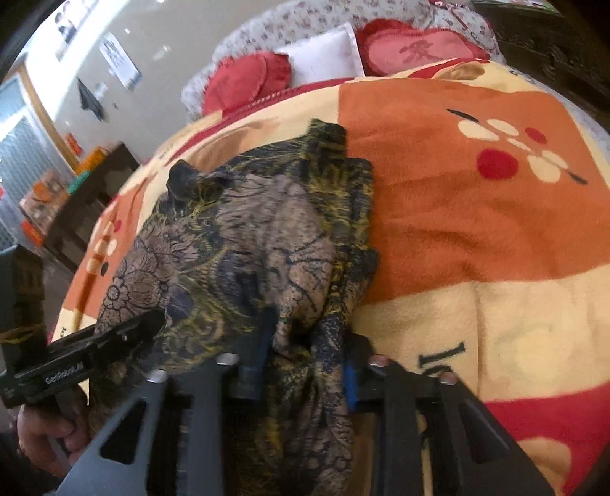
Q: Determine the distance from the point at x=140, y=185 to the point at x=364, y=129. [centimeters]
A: 40.6 cm
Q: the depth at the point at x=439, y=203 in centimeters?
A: 14.4 cm
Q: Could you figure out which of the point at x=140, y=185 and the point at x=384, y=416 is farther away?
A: the point at x=140, y=185
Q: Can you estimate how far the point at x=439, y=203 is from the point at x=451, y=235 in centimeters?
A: 2.6 cm
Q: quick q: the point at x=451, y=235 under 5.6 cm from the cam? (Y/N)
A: N
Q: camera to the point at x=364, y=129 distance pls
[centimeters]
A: 17.7 cm
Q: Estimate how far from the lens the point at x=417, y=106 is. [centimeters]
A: 16.8 cm
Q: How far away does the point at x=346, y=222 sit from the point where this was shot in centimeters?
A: 13.4 cm
